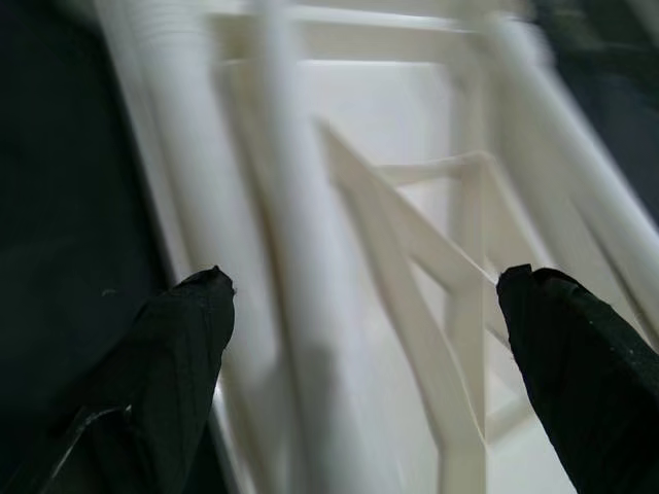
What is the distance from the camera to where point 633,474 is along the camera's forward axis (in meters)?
0.063

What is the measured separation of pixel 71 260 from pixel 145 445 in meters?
0.153

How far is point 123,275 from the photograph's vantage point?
7.36 inches

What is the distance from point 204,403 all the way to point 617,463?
2.84 inches

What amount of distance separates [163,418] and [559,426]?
7.0 cm

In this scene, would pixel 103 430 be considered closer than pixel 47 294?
Yes

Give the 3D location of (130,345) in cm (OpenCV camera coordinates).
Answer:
(-3.3, 1.7, 6.8)

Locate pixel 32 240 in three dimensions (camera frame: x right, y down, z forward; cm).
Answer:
(-12.9, -0.1, 18.0)

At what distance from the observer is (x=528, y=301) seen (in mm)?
88

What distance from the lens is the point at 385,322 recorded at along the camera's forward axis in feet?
0.658

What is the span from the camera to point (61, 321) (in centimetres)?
17.5

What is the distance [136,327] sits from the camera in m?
0.073

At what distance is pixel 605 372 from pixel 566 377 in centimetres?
1.1

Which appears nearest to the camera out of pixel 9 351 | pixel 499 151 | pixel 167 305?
pixel 167 305

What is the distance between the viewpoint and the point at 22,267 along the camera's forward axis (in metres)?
0.174

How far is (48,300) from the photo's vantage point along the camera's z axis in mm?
175

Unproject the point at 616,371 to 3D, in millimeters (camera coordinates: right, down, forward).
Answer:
(44, 20, 65)

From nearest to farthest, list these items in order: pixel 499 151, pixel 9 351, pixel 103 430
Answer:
1. pixel 103 430
2. pixel 9 351
3. pixel 499 151

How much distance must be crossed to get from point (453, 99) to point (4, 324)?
0.915ft

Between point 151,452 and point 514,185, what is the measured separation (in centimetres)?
25.8

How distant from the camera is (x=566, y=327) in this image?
3.02 inches

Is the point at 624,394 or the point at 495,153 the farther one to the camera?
the point at 495,153

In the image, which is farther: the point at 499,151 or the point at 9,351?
the point at 499,151
